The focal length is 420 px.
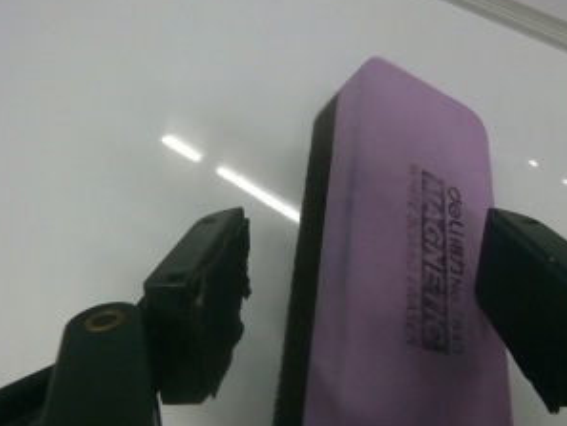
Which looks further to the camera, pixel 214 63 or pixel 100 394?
pixel 214 63

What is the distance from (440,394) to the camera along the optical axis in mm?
75

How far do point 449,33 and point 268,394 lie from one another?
0.167 meters

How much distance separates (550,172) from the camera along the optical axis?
151mm

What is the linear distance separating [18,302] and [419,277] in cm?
12.4

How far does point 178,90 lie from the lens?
0.171 m

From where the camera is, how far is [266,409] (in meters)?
0.120

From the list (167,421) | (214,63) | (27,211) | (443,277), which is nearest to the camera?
(443,277)

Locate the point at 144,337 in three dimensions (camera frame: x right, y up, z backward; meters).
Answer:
(-0.021, -0.019, -0.064)

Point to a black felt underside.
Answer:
(306, 268)

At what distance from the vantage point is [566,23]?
0.602 ft

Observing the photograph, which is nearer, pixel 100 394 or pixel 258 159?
pixel 100 394

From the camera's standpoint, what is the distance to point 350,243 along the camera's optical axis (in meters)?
0.082

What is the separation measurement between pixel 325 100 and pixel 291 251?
0.215 feet

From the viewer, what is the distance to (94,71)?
0.176 meters

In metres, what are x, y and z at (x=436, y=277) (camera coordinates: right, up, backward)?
(0.031, -0.013, -0.081)

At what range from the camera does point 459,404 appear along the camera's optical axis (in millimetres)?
75

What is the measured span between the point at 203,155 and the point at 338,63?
0.229ft
